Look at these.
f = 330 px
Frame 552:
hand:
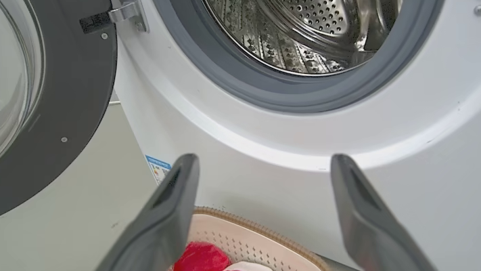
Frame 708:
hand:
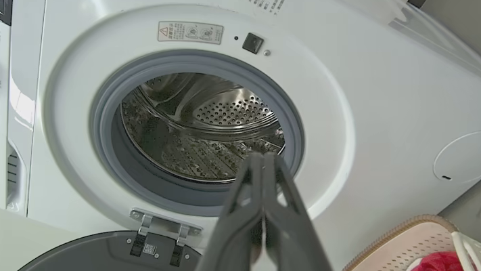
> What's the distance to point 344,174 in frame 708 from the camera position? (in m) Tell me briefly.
The depth of point 344,174 in frame 708 is 0.554 m.
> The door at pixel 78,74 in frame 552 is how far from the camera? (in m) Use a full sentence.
The estimated depth of the door at pixel 78,74 in frame 552 from the camera is 0.446 m.
